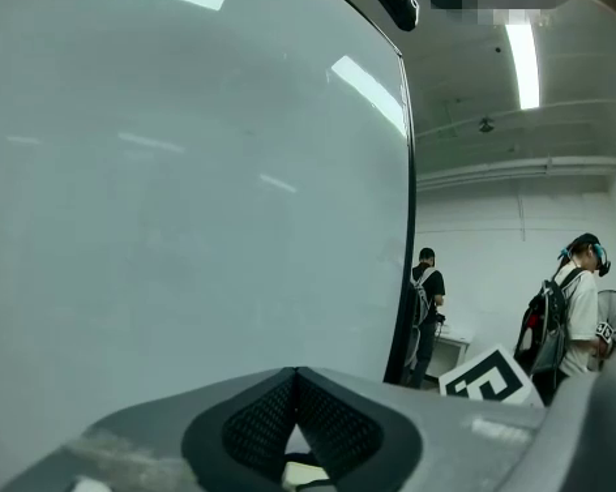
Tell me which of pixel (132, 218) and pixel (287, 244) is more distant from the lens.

pixel (287, 244)

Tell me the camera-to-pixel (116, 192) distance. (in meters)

0.084

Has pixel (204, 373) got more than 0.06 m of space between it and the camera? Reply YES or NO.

YES

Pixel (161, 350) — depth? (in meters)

0.094

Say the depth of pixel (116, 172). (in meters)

0.083

